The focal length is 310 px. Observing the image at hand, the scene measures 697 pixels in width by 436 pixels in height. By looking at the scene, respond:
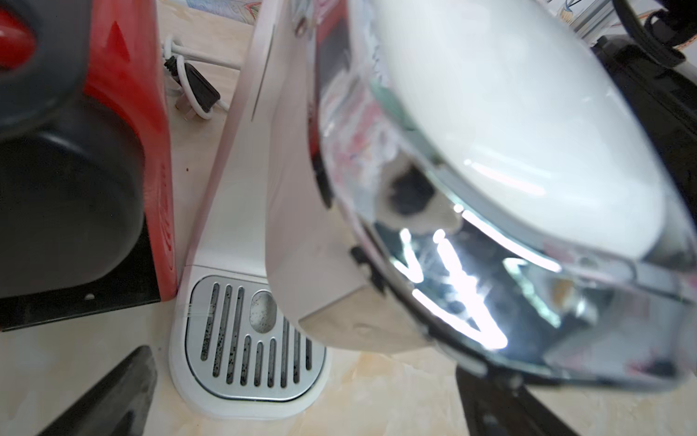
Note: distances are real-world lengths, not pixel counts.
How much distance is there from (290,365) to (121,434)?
15.0 centimetres

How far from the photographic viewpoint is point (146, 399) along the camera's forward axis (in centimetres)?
8.8

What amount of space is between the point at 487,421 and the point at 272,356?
16.1cm

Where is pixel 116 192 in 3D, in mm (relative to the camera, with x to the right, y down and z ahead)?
(-63, -6, 76)

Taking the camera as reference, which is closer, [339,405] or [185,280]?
[185,280]

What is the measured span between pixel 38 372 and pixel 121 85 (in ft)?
0.63

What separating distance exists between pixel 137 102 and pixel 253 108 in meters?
0.06

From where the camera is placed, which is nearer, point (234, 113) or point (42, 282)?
point (42, 282)

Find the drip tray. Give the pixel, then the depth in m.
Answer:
[248, 339], 0.218 m

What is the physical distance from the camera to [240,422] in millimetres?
213

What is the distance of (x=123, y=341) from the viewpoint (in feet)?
0.64

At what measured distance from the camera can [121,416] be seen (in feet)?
0.25

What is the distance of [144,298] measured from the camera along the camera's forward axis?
0.21 metres

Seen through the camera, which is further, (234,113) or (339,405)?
(339,405)

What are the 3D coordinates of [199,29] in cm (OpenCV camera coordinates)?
(-19.5, -23.2, 36.7)

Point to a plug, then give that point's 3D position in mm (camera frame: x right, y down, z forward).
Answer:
(200, 93), at (-151, -119, 291)

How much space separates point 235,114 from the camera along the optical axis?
142 mm

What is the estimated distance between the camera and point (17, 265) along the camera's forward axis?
0.08 metres

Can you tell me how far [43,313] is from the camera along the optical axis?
17.8 cm
